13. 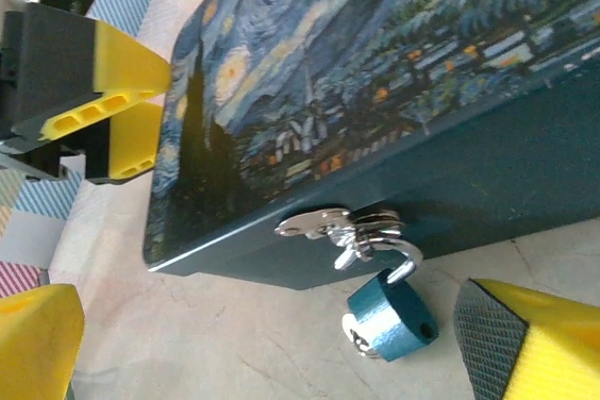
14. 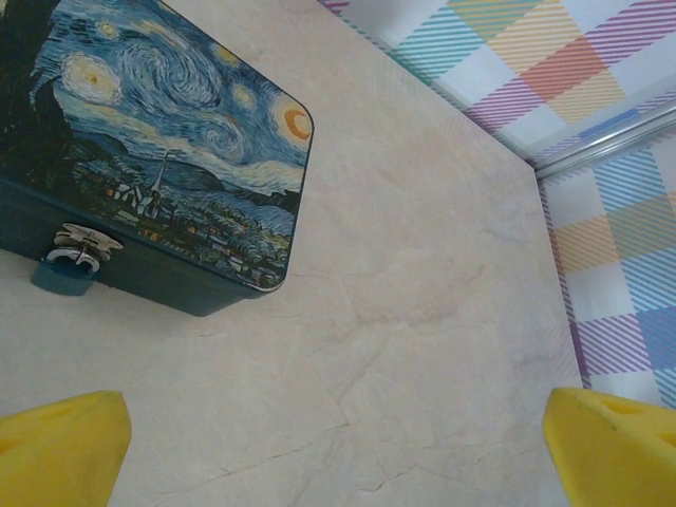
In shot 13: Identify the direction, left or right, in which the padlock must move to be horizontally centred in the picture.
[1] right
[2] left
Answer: 2
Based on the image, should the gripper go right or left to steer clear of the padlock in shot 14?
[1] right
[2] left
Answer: 1
